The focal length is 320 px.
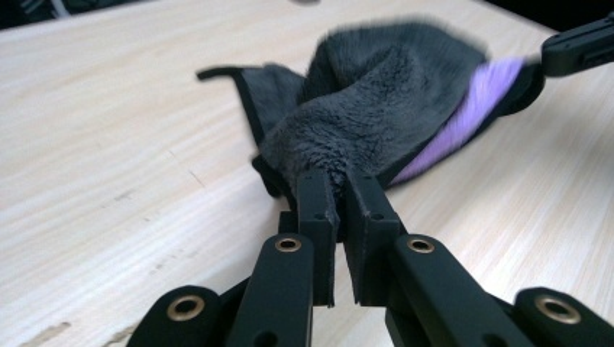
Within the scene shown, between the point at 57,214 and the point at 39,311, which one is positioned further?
the point at 57,214

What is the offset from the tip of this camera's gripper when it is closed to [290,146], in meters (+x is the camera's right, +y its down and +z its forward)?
(-0.017, -0.020, 0.029)

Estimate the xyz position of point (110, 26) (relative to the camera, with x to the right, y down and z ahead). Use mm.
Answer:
(-212, -159, 337)

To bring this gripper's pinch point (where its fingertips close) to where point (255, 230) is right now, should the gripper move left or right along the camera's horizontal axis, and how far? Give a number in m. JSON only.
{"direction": "left", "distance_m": 0.043}

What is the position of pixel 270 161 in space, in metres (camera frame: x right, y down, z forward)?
(-0.019, -0.007, 0.164)

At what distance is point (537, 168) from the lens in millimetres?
269

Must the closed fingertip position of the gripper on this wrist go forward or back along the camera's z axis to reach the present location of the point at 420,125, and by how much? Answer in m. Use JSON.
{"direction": "forward", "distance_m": 0.053}

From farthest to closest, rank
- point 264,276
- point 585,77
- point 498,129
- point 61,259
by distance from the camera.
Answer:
point 585,77, point 498,129, point 61,259, point 264,276

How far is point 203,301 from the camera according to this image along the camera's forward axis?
58 mm

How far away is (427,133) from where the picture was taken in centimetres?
17.0

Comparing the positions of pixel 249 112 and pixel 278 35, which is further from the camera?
pixel 278 35

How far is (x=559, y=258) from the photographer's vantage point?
215mm

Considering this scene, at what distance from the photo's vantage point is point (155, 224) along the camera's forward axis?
0.197 metres

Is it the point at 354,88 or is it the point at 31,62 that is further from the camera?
the point at 31,62

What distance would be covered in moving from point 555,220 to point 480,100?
11.9 centimetres

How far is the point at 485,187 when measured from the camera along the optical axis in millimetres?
249

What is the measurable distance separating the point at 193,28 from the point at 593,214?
1.374 feet

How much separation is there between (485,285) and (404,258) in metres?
0.166

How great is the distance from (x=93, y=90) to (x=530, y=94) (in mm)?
350

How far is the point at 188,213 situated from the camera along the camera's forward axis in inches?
8.06

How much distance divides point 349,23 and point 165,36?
221mm

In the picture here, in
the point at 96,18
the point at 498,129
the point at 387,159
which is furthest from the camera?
the point at 96,18

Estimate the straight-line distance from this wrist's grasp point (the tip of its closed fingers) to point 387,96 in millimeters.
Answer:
72

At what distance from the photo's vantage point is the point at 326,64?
0.184m

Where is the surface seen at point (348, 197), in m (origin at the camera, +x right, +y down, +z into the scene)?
(0.013, 0.007, 0.100)

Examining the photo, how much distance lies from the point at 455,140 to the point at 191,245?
17.7cm

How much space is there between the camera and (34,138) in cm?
22.9
